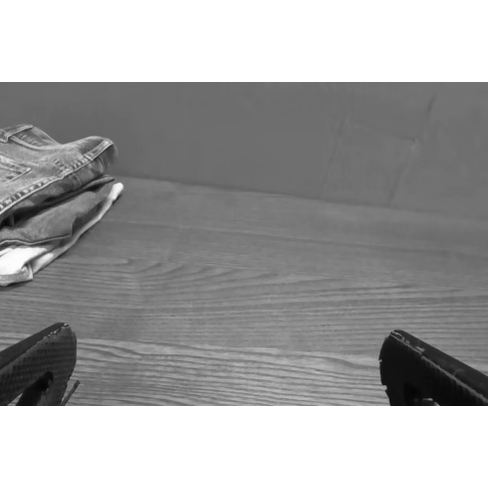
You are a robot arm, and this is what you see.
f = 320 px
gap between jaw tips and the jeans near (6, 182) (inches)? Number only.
14.7
